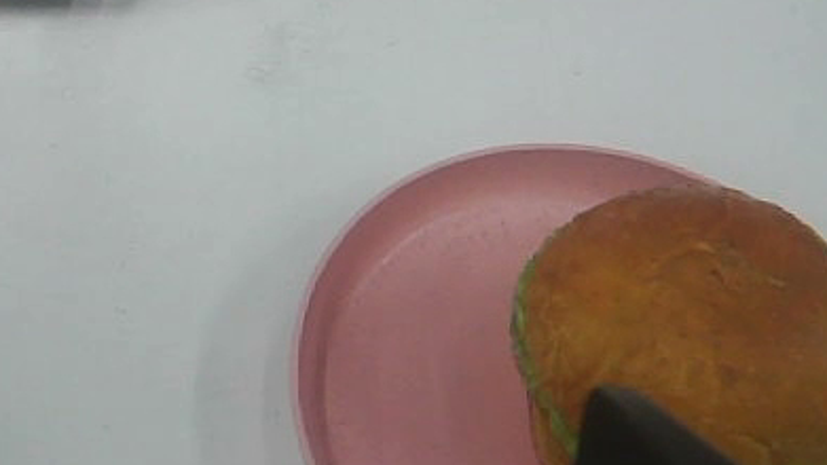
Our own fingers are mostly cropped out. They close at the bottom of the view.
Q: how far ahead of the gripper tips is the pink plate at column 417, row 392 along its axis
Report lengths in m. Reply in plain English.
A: It's 0.224 meters.
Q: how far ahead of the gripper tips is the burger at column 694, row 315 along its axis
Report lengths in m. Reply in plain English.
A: It's 0.149 meters.
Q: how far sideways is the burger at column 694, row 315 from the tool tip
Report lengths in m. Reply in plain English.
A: My estimate is 0.114 meters to the right.
